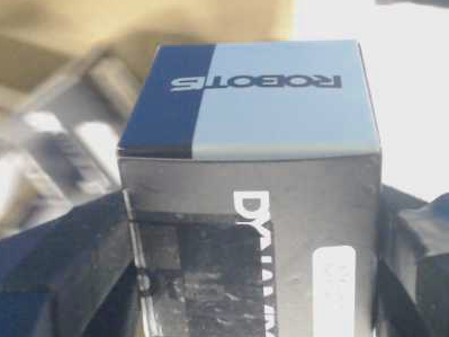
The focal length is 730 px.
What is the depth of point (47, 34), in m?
0.36
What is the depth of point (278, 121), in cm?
12.1
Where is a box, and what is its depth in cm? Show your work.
Location: (249, 152)
Edge pixels: (132, 220), (376, 216)
Size in the image = √((376 − 132)² + (220 − 216)²) = 244 px
Physical size ≈ 4.1 cm
Distance = focal length × physical size / size in the image = 730 × 4.1 / 244 = 12.3 cm
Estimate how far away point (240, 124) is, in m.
0.12
